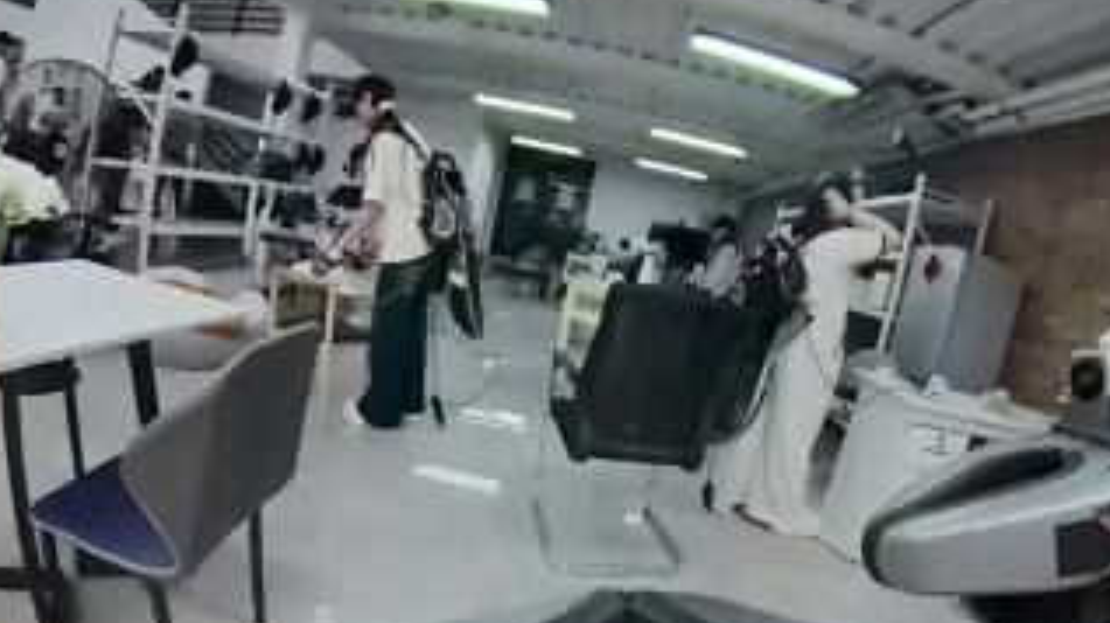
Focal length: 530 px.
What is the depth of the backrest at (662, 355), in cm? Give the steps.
Physical size ~ 55.1 cm
Edges: (631, 450), (685, 290)
Apparent size = sqrt((685 - 631)**2 + (450 - 290)**2) = 169 px
Depth = focal length * physical size / apparent size = 530 * 55.1 / 169 = 172.8 cm
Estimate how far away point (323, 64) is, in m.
4.58
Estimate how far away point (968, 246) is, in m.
3.46
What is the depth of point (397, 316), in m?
2.28
